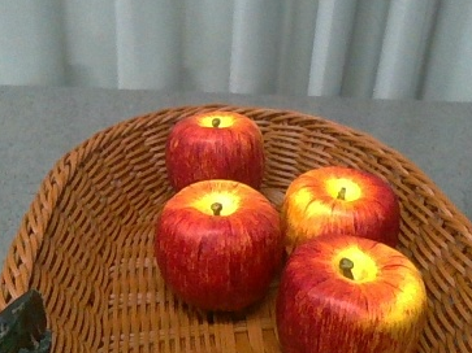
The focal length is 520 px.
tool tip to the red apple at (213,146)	0.24 metres.
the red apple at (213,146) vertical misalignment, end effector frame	Down: 0.08 metres.
